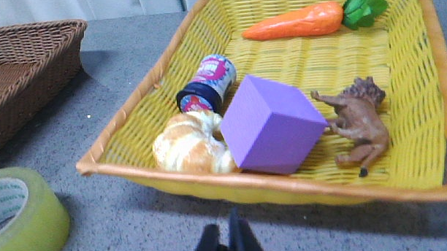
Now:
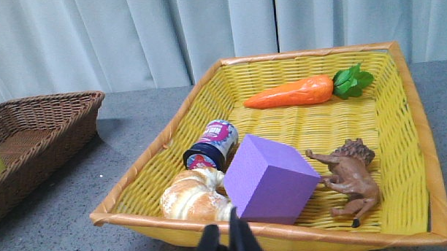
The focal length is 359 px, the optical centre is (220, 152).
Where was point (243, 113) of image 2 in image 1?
[241, 46]
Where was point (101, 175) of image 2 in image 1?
[88, 115]
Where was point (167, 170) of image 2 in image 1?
[159, 112]
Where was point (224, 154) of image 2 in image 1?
[221, 94]
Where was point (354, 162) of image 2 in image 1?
[364, 104]
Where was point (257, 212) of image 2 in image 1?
[258, 161]
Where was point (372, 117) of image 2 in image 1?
[383, 50]
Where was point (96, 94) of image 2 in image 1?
[77, 23]
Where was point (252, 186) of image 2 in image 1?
[253, 133]
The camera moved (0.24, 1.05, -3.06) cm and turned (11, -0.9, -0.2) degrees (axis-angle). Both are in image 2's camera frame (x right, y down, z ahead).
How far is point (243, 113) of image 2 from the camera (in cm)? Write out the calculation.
In image 1: (241, 46)
Lens distortion: small
Without the rotation = (241, 46) rotated by (-11, 0.9, 0.2) degrees = (246, 118)
Parallax in y = 118 - 113 = 5 px, too small to triangulate
Depth by eye ~ 57.4 cm
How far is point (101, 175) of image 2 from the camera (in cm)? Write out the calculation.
In image 1: (88, 115)
Lens distortion: small
Without the rotation = (88, 115) rotated by (-11, 0.9, 0.2) degrees = (95, 184)
Parallax in y = 184 - 175 = 9 px, too small to triangulate
Depth by eye ~ 51.8 cm
